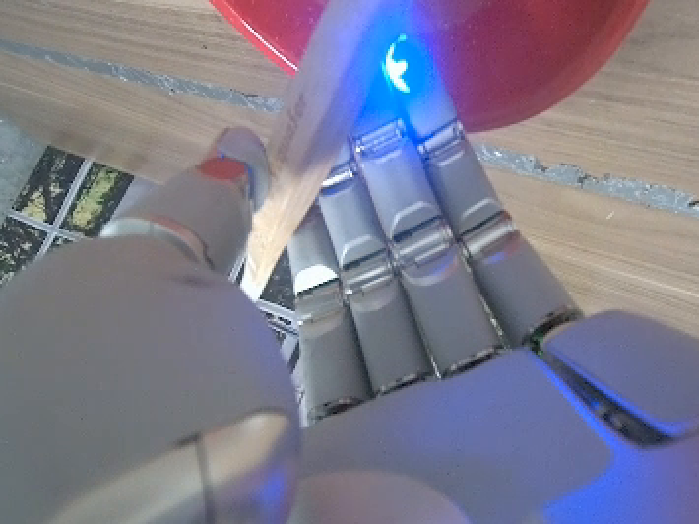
Input: Determine whether the bowl seen at [560, 16] is positioned farther from the camera than the spot at [483, 146].
Options: No | Yes
Output: No
Input: what is the distance from camera to the spot at [83, 144] minus the distance to the spot at [8, 52]
Options: 345 mm | 206 mm | 576 mm
Output: 206 mm
Input: I want to know how far the spot at [182, 134] is from the camera.
Options: 288 mm | 493 mm
Output: 493 mm
Input: At what distance from the camera does the spot at [83, 217] appear?
Options: 1715 mm | 794 mm | 3707 mm
Output: 794 mm
